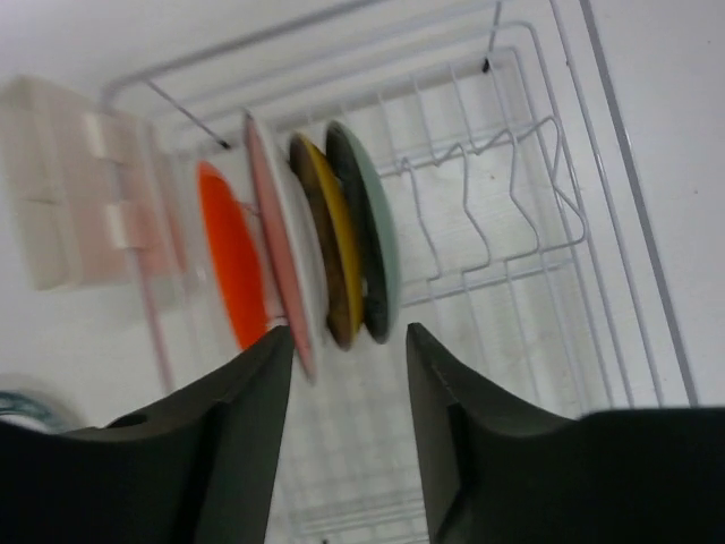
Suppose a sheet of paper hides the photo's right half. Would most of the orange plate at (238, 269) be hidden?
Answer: no
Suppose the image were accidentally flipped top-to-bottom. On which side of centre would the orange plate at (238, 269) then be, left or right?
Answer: left
